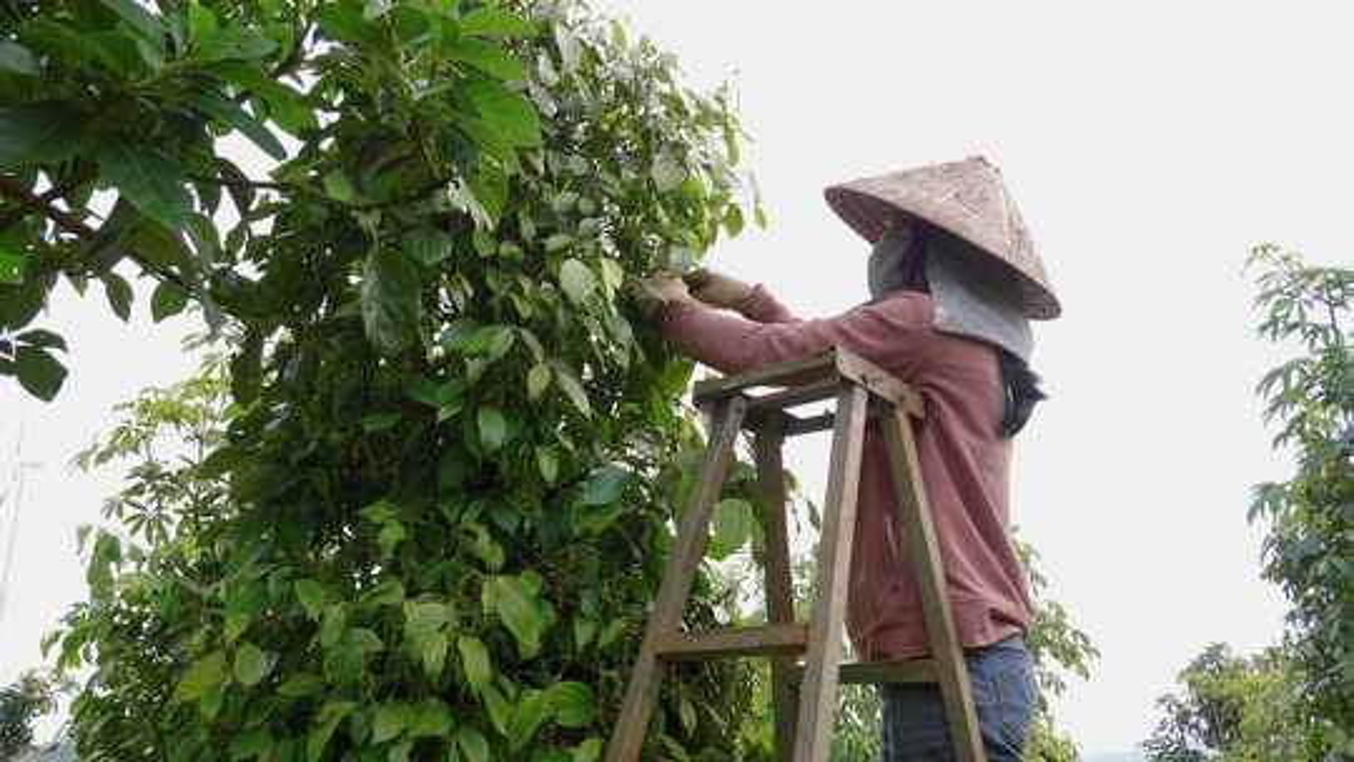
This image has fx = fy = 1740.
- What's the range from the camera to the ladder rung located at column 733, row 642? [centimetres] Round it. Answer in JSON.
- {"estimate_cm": 254}
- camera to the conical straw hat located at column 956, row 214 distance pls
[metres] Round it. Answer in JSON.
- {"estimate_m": 2.75}
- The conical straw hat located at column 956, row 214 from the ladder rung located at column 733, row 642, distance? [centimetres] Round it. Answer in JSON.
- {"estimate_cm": 77}
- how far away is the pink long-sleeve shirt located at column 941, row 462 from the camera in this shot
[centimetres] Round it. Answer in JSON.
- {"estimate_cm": 273}
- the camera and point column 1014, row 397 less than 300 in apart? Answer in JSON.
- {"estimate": true}
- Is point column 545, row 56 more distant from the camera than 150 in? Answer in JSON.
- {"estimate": false}
